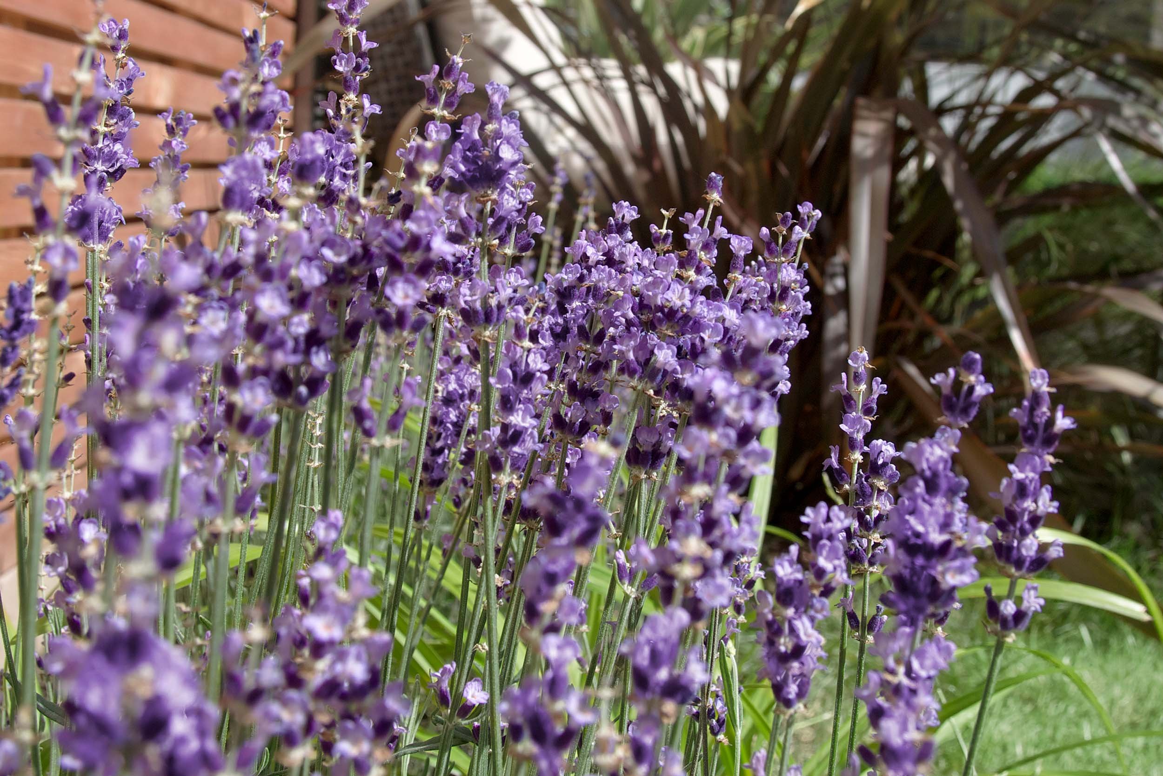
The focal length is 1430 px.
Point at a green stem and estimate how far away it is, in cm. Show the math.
Location: (36, 523)
Edge pixels: (33, 726), (54, 314)
Apparent span = √((54 - 33)² + (726 - 314)²) = 413 px
Actual span ≈ 8.5 cm
Distance from the camera = focal length · actual span / apparent span = 1430 · 8.5 / 413 = 29.4 cm
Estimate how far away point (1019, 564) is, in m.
0.340
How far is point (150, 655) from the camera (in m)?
0.231
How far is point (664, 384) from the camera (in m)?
0.395
